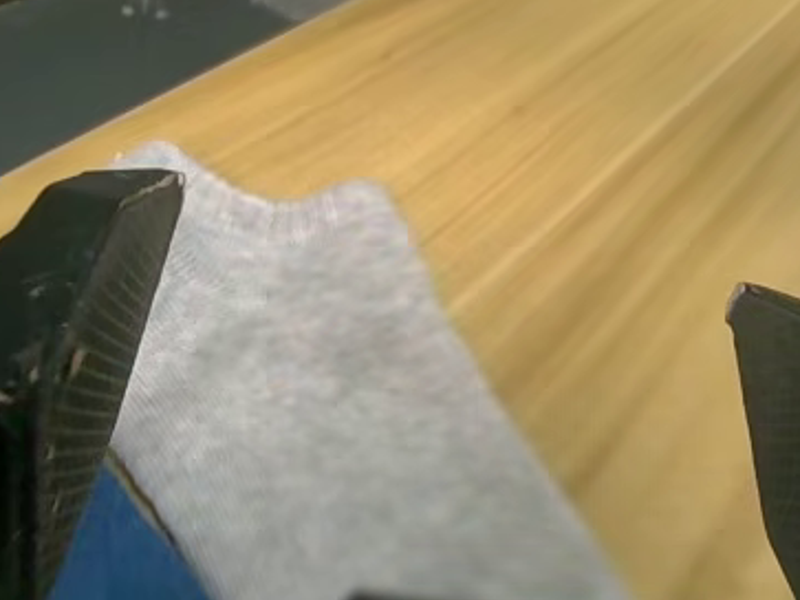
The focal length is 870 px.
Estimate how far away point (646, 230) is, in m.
0.256
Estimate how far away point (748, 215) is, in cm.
26.4
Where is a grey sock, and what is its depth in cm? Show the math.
Location: (316, 437)
Edge pixels: (168, 524), (464, 345)
Span in the image = sqrt((464 - 168)**2 + (524 - 345)**2) = 346 px
Real span ~ 8.3 cm
Depth = focal length * real span / span in the image = 870 * 8.3 / 346 = 20.9 cm
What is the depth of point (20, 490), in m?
0.065
